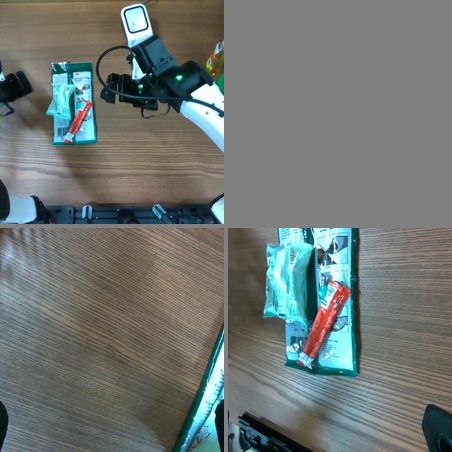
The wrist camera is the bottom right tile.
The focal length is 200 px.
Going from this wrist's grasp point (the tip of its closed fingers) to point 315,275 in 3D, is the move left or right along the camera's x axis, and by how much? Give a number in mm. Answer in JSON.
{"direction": "left", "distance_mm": 29}

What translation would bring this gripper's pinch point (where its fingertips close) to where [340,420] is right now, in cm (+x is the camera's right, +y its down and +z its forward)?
(0.7, 10.6, 25.8)

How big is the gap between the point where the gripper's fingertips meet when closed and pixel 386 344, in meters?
0.202

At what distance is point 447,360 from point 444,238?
13.9cm

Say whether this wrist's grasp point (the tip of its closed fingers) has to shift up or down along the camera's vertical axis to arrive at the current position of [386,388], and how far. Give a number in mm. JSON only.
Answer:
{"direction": "down", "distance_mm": 36}

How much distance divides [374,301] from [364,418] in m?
0.186

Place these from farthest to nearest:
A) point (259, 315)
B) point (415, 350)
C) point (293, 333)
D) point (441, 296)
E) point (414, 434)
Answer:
point (259, 315), point (293, 333), point (414, 434), point (415, 350), point (441, 296)

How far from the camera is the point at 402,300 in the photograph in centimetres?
25.9

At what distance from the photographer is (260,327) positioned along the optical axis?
1.320ft

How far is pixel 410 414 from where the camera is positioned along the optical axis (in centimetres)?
28.8

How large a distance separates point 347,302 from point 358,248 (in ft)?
0.237

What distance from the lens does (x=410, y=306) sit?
0.257 metres

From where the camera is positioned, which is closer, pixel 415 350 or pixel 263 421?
pixel 415 350

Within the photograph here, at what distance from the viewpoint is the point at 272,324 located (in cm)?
38.3

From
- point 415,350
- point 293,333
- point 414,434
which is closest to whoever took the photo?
point 415,350

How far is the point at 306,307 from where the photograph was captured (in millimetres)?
315

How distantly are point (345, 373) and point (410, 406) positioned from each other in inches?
3.98

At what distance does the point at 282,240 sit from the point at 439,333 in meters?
0.273

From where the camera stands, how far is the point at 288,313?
0.307m

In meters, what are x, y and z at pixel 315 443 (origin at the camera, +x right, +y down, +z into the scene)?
(-0.049, 0.205, 0.397)

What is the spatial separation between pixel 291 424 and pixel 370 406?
0.197 meters

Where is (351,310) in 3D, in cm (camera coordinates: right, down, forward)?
(1.5, -4.1, 28.3)

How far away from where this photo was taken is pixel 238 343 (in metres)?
0.453

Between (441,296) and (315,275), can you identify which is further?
(315,275)

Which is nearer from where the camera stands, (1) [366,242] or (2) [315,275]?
(1) [366,242]

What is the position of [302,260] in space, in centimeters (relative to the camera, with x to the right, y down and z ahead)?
(-5.4, -11.3, 28.3)

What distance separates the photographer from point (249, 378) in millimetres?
461
